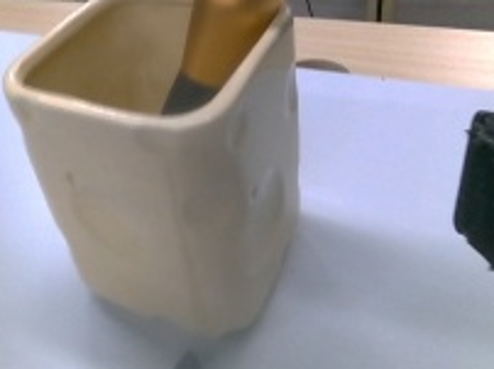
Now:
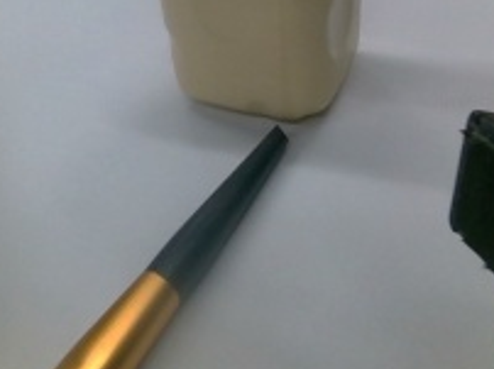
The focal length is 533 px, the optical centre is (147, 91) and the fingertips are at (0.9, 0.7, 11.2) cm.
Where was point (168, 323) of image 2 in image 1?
out of view
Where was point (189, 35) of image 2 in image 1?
[80, 239]
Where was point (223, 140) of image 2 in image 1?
[131, 356]
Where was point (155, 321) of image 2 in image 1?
out of view
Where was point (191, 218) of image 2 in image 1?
out of view
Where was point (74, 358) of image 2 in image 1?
out of view
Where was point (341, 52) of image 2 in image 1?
[265, 262]
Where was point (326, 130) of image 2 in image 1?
[254, 351]
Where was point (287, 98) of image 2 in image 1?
[200, 320]
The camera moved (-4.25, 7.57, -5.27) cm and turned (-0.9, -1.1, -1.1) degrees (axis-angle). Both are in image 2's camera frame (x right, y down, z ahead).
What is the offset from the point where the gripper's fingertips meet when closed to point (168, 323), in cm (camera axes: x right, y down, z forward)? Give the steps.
Same point in image 1: out of view, so can't triangulate
Estimated depth ≈ 18.1 cm
Right of the camera = (x - centre x) · depth / focal length = (168 - 147) · 18.1 / 533 = 0.7 cm
Down from the camera = (y - centre y) · depth / focal length = (323 - 91) · 18.1 / 533 = 7.9 cm
Offset = (right, down, depth) - fingertips = (0.7, 7.9, 18.1) - (0.9, 0.7, 11.2) = (-0.2, 7.2, 6.9) cm
Between the fingers? no
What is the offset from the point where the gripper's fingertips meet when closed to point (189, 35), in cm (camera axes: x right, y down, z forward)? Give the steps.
Same point in image 1: (80, 239)
Lens distortion: small
With the camera's turn undone = (80, 239) rotated by (0.9, 1.1, 1.1) degrees = (88, 228)
Parallax in y = 228 - 35 = 193 px
Pixels from centre = 228 - 91 = 137 px
Depth = (focal length · move down - pixels from centre · move ahead) / parallax = (533 · 7.57 - 137 · (-5.27)) / 193 = (4034.81 - (-721.99)) / 193 = 4756.8 / 193 = 24.6 cm
Right of the camera = (x - centre x) · depth / focal length = (189 - 147) · 24.6 / 533 = 1.9 cm
Down from the camera = (y - centre y) · depth / focal length = (35 - 91) · 24.6 / 533 = -2.6 cm
Offset = (right, down, depth) - fingertips = (1.9, -2.6, 24.6) - (0.9, 0.7, 11.2) = (1.0, -3.3, 13.4) cm
Between the fingers? no
